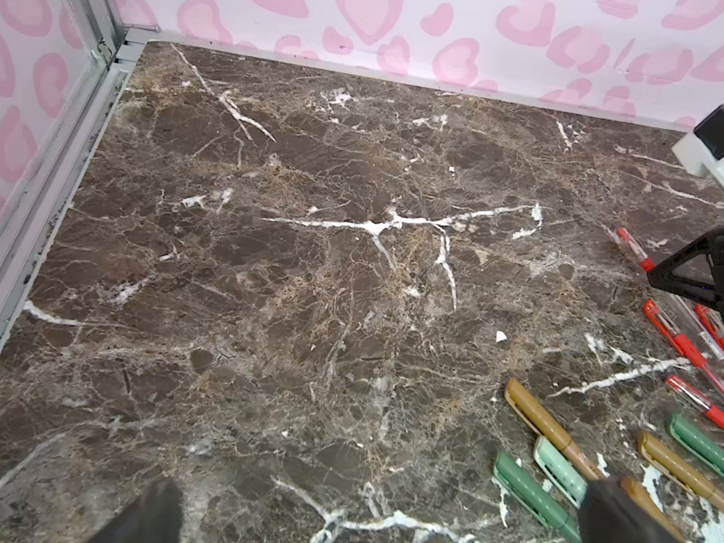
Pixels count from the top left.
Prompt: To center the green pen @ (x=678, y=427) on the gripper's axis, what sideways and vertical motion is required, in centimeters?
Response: 23.9 cm right, 16.8 cm down.

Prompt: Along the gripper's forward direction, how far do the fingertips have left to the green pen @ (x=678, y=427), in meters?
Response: About 0.177 m.

